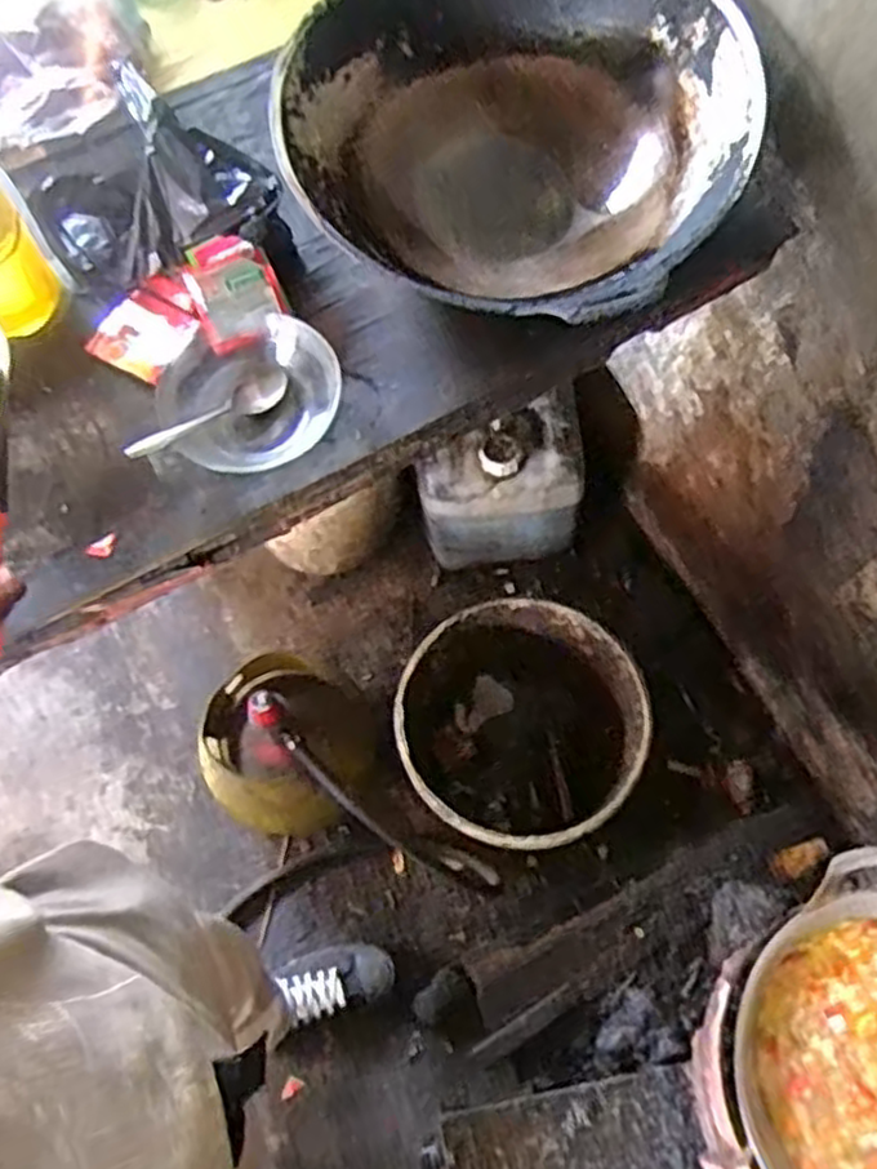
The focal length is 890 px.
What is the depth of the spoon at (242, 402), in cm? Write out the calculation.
Edge pixels: (131, 459), (283, 369)
Real size parallel to the image plane ≈ 15.5 cm
Size in pixels = √((283 - 131)² + (459 - 369)²) = 177 px
Distance = focal length × real size / size in pixels = 890 × 15.5 / 177 = 77.9 cm
